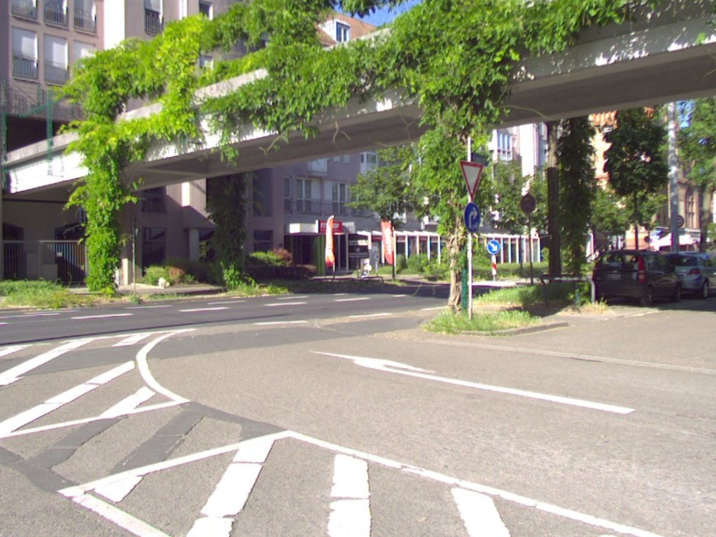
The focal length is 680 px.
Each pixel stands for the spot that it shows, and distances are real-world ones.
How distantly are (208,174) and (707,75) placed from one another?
17.3m

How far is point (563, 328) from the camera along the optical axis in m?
14.2

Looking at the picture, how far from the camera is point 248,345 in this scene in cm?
1106

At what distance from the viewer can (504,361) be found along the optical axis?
9812mm

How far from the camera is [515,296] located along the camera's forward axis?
61.5 ft

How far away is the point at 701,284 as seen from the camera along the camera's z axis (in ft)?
71.2

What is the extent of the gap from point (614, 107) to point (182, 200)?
24.0 m

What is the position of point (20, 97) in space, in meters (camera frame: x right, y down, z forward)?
(-15.69, -7.69, 30.34)

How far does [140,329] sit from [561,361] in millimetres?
8023

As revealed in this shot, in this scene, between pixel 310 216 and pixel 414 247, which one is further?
pixel 414 247

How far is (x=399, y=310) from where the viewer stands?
19.0 m

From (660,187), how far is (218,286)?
19.2 m

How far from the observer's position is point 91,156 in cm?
2281

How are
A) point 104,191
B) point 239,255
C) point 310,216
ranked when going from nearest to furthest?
point 104,191, point 239,255, point 310,216

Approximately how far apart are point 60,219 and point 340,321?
23857mm

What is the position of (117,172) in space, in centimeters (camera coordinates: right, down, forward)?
(-826, -320, 2277)

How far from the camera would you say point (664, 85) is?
597 inches

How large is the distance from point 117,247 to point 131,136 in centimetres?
398

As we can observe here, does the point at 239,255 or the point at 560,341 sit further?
the point at 239,255

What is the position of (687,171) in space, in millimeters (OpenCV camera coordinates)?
(17597, -5112, 37837)

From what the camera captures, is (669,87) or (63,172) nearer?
(669,87)

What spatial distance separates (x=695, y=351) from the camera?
1081 cm

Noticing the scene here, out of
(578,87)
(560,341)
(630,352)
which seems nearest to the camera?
(630,352)
